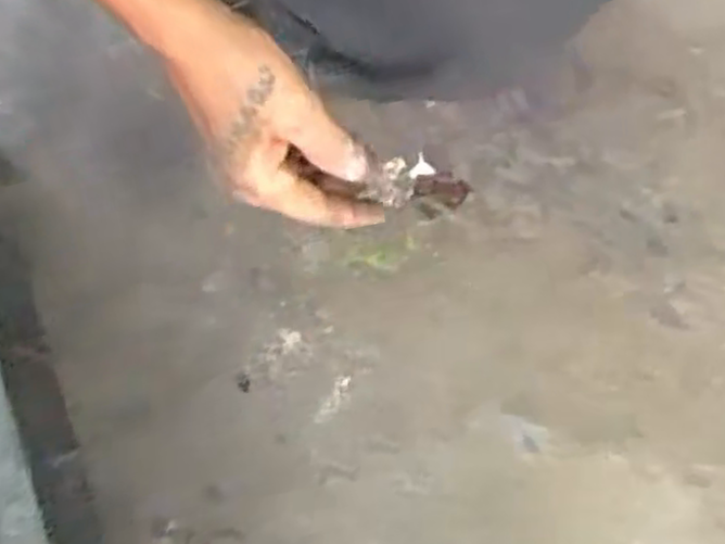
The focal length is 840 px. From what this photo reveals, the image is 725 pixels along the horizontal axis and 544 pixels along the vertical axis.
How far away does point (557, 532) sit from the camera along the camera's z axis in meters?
0.559

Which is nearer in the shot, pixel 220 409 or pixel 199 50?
pixel 199 50

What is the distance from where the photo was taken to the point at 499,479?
21.79 inches

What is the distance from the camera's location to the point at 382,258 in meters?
0.571

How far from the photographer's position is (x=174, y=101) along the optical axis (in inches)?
22.91

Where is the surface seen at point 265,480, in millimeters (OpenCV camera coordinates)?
(-62, 134, 542)

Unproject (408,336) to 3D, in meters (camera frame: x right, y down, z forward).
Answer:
(0.031, 0.043, 0.563)

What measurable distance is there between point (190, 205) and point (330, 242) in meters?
0.098

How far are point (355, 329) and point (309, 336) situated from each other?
3.1 cm

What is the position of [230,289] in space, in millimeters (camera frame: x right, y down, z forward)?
(-87, 11, 555)

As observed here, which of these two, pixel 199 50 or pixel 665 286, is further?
pixel 665 286

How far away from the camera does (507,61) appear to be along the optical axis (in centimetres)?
29.3

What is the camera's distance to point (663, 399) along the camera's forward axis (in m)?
0.559

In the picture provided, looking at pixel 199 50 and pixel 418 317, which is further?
pixel 418 317

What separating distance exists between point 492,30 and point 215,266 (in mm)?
313

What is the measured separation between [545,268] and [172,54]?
0.965 feet

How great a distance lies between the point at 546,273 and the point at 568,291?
0.019m

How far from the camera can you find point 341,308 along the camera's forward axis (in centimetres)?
56.3

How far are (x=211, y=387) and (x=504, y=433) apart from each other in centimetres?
19.3

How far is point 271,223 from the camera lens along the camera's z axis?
22.04 inches

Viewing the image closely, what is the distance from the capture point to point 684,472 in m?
0.553
